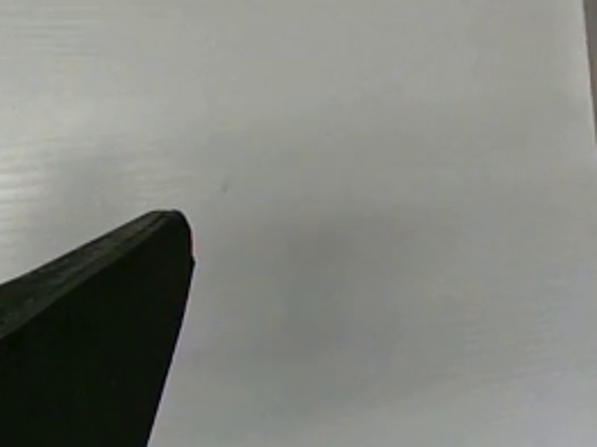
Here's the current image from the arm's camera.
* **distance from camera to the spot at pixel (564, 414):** 17 inches
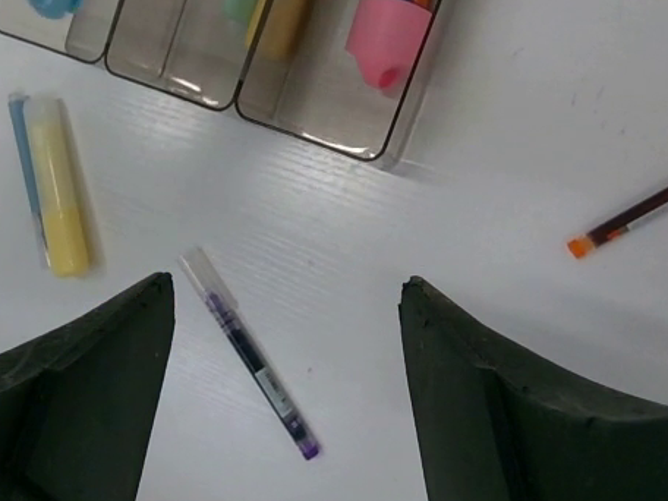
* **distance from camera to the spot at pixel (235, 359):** 14 inches
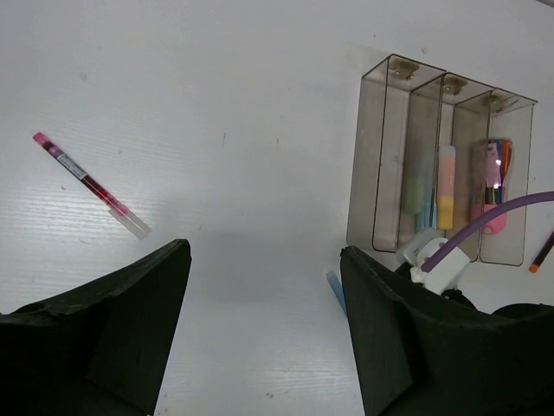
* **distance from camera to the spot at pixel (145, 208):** 14 inches
